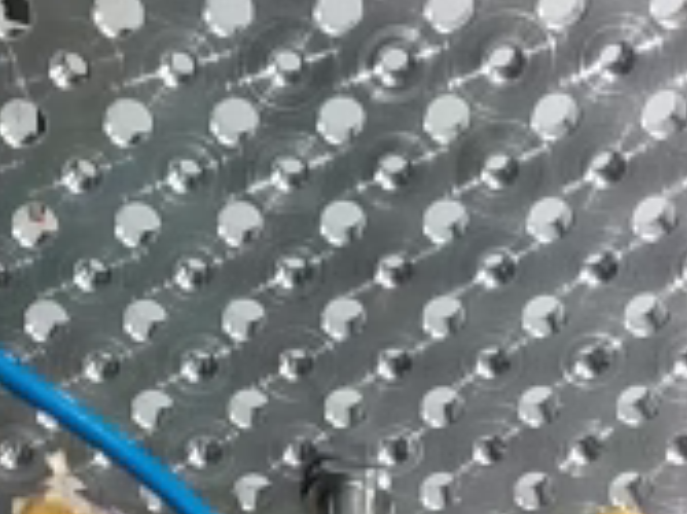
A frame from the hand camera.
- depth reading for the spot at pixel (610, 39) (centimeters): 23.0
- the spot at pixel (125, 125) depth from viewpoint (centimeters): 23.5
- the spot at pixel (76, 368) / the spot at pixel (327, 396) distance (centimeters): 5.2
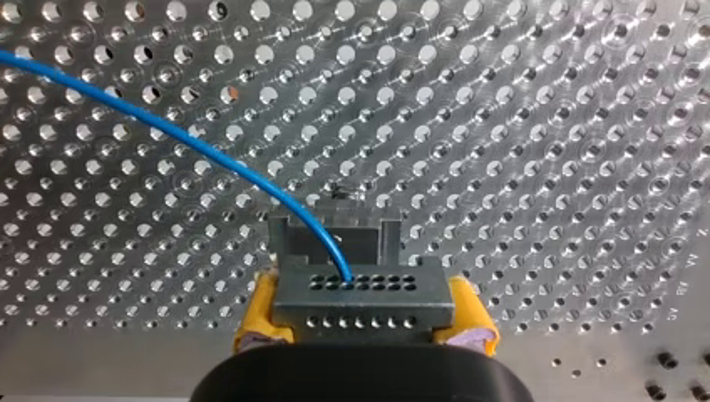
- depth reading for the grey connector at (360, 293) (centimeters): 11.4
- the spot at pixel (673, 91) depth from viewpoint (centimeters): 25.2
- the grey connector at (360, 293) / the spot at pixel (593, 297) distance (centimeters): 24.8
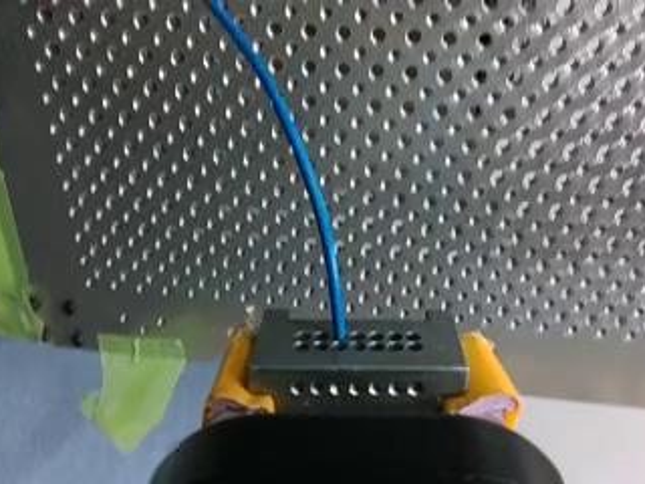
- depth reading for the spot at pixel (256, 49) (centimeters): 36.5
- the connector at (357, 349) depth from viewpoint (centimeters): 11.6
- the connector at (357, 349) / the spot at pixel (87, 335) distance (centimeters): 43.4
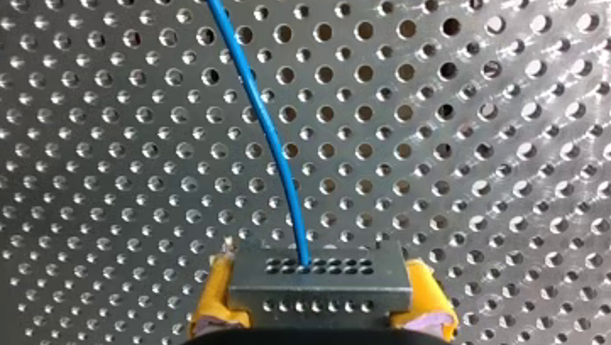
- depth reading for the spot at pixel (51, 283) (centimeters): 33.2
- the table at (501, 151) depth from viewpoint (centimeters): 25.6
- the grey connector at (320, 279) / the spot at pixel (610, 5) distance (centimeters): 20.1
